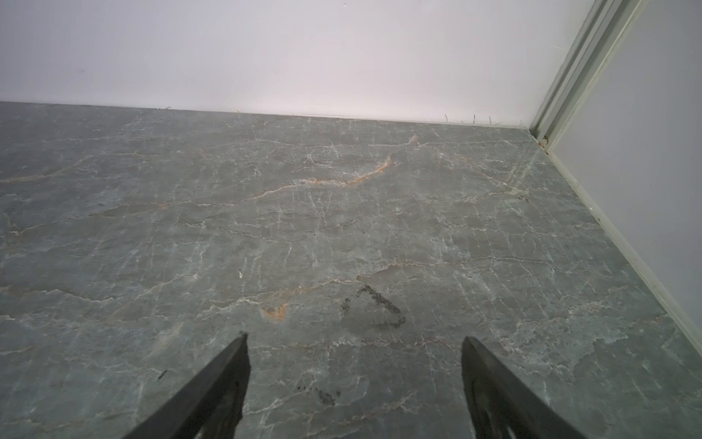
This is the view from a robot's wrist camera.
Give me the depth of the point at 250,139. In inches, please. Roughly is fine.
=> Maybe 14 inches.
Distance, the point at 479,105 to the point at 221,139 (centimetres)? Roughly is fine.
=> 41 centimetres or so.
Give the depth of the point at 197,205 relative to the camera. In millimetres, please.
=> About 266 millimetres.
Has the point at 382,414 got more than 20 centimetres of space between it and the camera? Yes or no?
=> no
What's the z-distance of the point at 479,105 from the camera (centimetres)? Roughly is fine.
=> I'd say 41 centimetres.
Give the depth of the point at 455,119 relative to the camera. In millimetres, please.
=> About 424 millimetres from the camera.
